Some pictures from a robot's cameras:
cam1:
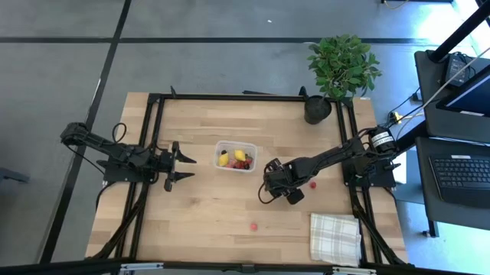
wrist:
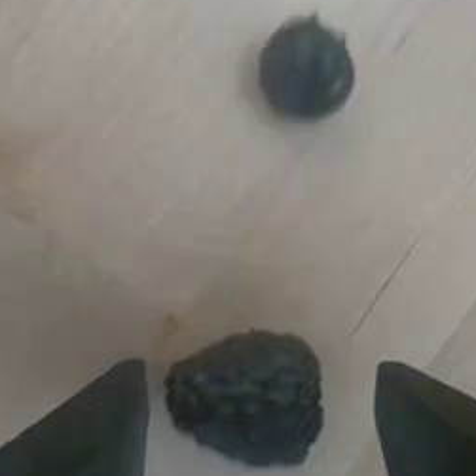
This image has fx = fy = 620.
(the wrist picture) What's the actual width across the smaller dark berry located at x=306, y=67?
17 millimetres
